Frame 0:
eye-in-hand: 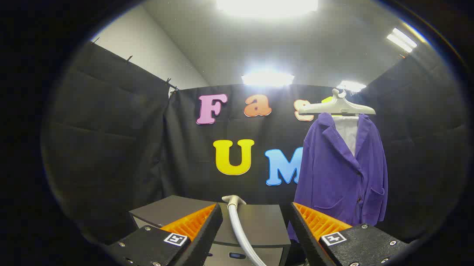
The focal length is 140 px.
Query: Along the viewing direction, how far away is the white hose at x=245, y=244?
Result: Somewhere near 21.7 cm.
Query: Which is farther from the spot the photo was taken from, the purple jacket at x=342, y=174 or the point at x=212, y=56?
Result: The point at x=212, y=56 is further.
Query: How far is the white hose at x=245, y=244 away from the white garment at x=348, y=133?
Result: I get 55.9 cm.
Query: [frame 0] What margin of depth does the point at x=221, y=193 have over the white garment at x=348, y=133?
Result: About 54.2 cm further away.
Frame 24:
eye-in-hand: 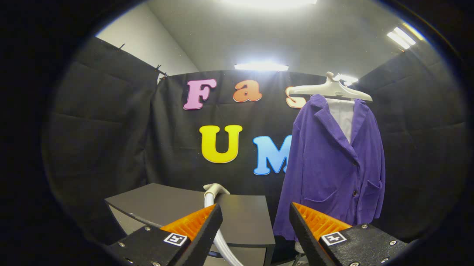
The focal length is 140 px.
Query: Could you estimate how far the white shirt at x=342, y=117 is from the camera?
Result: The white shirt at x=342, y=117 sits about 40.9 cm away.
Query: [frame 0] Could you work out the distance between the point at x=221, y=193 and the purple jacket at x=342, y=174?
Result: They're about 85.9 cm apart.
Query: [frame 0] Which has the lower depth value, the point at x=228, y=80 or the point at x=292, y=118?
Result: Going with the point at x=292, y=118.
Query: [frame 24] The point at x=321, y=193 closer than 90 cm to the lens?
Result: yes
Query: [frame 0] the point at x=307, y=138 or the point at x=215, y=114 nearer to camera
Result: The point at x=307, y=138, by the look of it.
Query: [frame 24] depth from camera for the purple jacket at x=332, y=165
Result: Depth: 37.3 cm.
